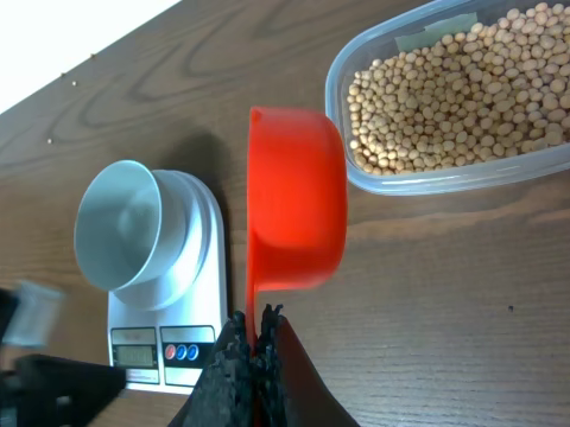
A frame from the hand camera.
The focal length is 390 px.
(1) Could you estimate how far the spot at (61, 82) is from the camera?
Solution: Around 23.1 inches
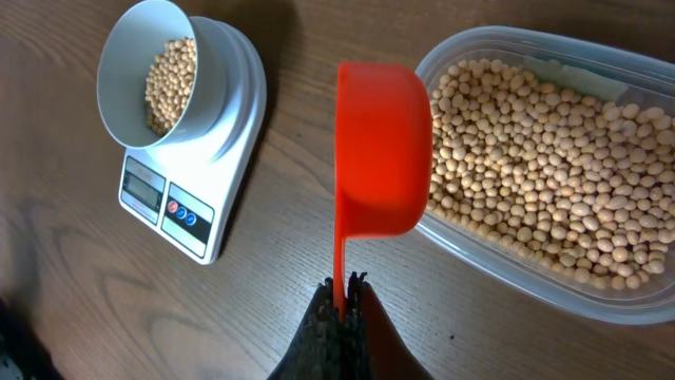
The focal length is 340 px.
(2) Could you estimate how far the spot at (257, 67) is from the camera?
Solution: Around 11.9 inches
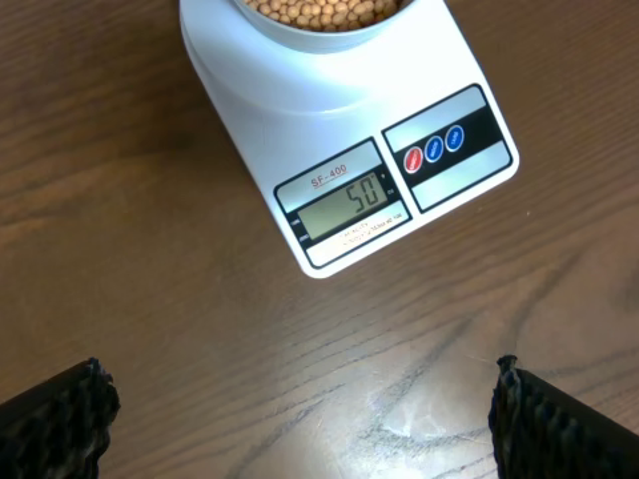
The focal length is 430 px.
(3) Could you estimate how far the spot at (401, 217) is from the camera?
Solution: Around 10.3 inches
